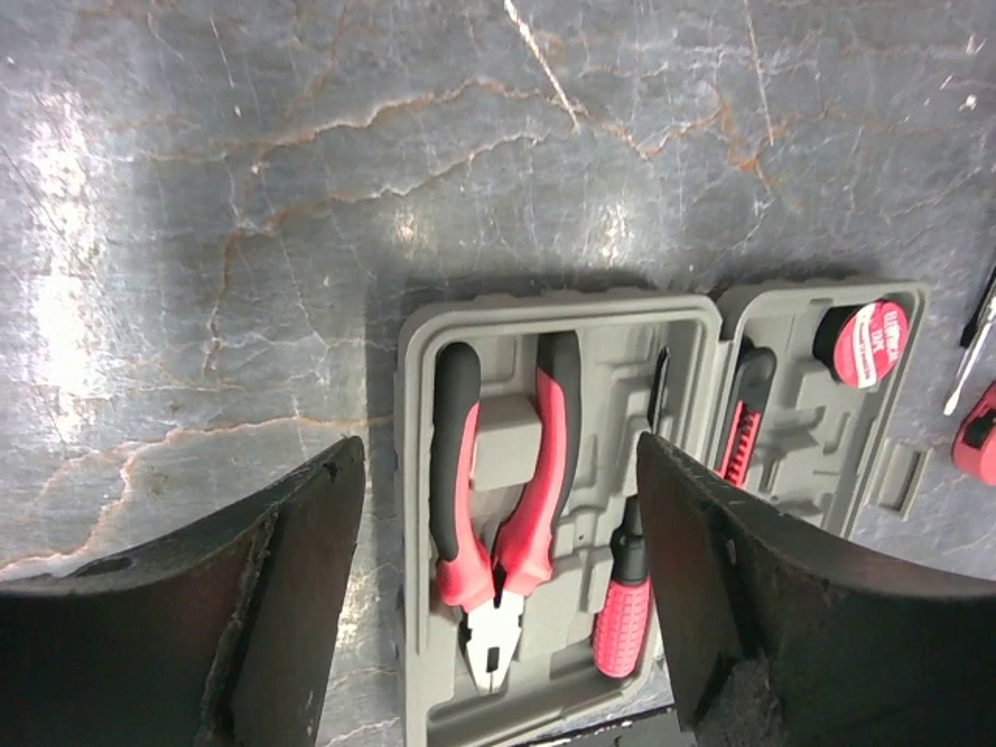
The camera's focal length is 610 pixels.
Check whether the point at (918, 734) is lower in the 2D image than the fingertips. yes
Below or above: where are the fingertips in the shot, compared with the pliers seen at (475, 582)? above
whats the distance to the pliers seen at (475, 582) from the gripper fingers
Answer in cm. approx. 9.1 centimeters
